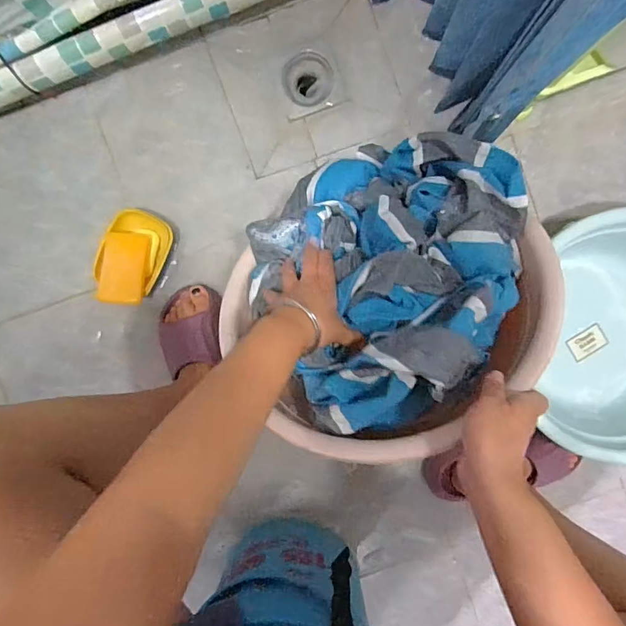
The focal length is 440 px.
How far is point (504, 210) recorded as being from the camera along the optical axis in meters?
0.503

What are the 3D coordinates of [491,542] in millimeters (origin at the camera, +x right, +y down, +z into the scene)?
(135, 173, 323)

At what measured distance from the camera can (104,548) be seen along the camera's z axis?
0.234m

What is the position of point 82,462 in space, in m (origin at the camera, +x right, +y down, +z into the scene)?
(-0.182, 0.118, 0.350)

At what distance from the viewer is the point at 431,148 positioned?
520 millimetres

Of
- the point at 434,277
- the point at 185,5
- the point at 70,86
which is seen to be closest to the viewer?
the point at 434,277

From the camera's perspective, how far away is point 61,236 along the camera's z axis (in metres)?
0.683

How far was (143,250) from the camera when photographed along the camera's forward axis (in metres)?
0.680

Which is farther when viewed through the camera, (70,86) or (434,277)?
(70,86)

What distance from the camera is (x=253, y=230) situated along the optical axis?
23.18 inches

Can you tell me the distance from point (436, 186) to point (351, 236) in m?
0.117

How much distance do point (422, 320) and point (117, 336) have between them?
0.503 metres

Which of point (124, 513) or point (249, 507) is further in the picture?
point (249, 507)

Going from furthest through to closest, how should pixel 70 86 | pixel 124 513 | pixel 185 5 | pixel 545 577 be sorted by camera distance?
pixel 70 86 > pixel 185 5 > pixel 545 577 > pixel 124 513

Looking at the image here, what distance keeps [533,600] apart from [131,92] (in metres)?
0.801

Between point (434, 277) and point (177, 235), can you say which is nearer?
point (434, 277)

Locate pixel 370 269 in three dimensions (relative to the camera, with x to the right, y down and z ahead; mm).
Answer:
(62, -46, 471)

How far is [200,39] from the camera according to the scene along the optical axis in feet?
2.247

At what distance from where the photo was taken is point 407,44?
0.702 metres

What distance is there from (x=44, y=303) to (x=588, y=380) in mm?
865

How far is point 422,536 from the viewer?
2.361ft

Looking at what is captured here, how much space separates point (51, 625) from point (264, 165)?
24.74 inches

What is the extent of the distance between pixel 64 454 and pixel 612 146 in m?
0.814
